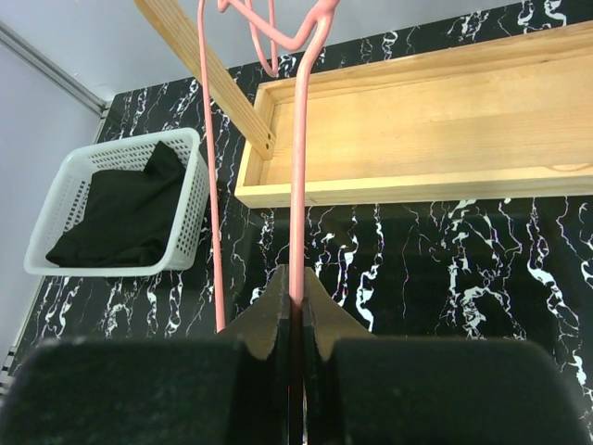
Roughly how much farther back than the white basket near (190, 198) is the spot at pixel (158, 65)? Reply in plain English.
Around 24.3cm deeper.
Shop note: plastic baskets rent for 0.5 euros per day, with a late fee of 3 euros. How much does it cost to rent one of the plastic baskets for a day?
It costs 0.5 euros per day.
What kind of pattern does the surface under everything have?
It has a marble-like pattern of jagged white veins on a dark background.
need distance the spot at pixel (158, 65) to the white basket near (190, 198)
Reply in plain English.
About 43.8cm apart.
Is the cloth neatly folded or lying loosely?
The cloth is lying loosely in a crumpled heap.
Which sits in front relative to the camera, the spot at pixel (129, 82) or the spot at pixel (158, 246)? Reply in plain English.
The spot at pixel (158, 246).
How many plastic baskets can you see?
Just one
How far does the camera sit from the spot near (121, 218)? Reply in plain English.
I'd estimate 63.2cm.
